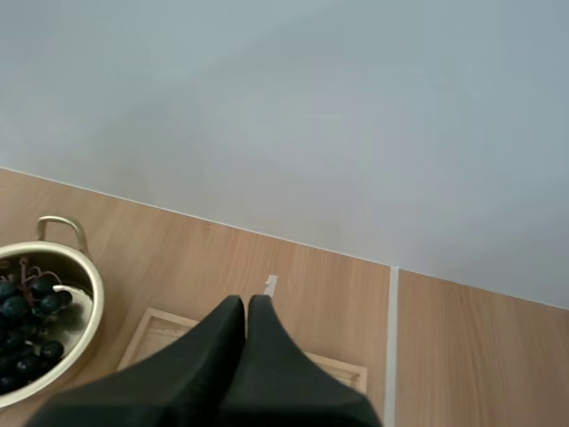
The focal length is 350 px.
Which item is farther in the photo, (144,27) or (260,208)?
(260,208)

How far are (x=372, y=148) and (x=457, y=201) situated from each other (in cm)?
11.5

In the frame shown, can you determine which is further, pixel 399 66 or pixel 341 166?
pixel 341 166

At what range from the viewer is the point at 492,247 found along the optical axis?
0.411m

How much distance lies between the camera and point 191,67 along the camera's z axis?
302mm

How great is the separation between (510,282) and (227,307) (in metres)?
0.481

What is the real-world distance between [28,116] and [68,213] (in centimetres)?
13.9

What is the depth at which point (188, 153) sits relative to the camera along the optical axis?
1.299 ft

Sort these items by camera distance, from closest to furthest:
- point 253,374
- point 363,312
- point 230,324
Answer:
point 253,374 → point 230,324 → point 363,312

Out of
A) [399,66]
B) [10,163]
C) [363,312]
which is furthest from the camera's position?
[10,163]

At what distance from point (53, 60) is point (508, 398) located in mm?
615

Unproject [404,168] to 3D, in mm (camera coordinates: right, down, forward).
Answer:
(118, -48, 343)

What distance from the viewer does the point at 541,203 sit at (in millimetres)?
340

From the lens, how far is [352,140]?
330 millimetres

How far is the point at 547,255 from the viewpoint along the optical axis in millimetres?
401

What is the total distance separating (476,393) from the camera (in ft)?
1.322

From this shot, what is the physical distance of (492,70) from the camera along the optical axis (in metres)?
0.250

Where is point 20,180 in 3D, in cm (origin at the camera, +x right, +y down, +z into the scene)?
(-39.4, -5.5, 50.5)

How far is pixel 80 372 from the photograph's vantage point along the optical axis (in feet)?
1.219

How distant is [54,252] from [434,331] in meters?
0.462

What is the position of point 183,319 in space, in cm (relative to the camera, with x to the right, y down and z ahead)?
(-11.8, 11.8, 39.3)

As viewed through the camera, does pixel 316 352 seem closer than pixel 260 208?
Yes

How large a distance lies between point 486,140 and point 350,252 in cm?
23.7
